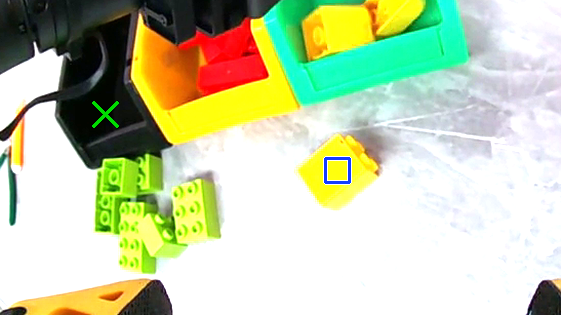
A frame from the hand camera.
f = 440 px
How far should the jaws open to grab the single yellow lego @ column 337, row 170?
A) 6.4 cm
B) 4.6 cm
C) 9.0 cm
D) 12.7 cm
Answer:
B
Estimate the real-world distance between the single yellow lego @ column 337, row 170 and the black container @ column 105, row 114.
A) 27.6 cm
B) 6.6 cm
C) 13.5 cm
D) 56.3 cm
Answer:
A
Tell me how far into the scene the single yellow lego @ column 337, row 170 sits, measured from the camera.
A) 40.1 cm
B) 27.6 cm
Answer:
B
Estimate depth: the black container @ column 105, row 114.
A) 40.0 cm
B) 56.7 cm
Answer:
A
